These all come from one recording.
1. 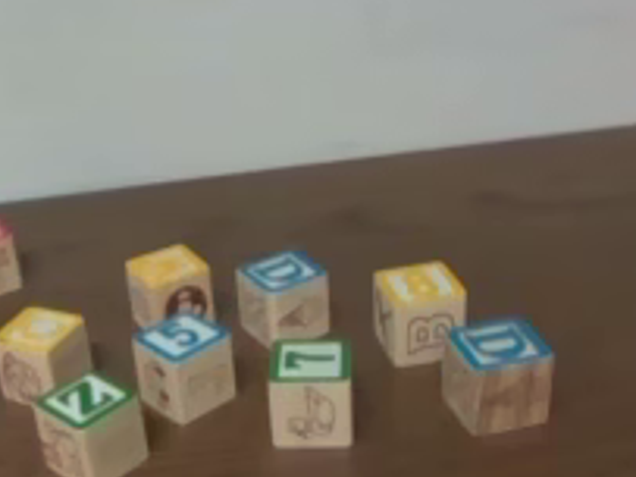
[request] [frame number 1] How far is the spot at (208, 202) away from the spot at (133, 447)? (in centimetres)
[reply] Around 24.3 cm
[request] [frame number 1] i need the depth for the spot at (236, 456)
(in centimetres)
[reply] Around 38.9 cm
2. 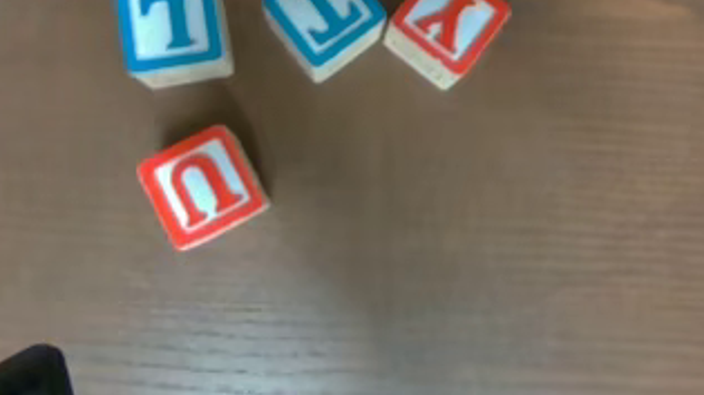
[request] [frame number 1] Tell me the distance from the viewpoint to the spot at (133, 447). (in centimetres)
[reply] Around 37.9 cm
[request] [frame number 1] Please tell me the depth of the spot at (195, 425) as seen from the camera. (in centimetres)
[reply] Around 40.8 cm
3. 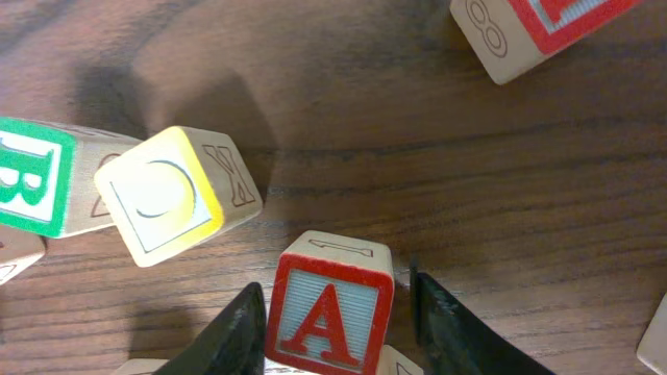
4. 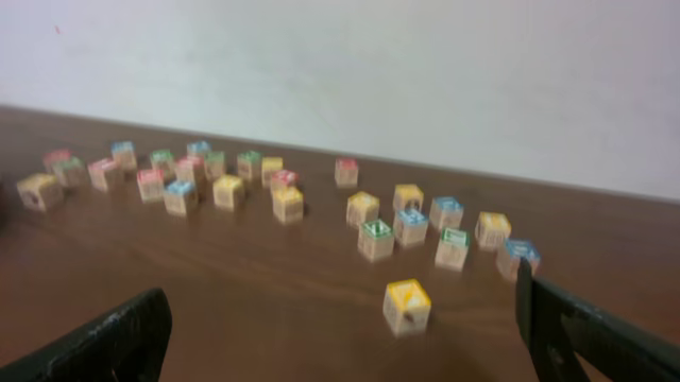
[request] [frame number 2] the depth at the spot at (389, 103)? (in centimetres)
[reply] Around 26.3 cm
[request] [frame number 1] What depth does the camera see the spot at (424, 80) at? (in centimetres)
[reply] Around 63.0 cm
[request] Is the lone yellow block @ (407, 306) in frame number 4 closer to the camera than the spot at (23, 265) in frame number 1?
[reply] Yes
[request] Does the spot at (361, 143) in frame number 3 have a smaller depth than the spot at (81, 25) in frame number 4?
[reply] Yes
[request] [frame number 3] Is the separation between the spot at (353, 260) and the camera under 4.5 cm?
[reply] No
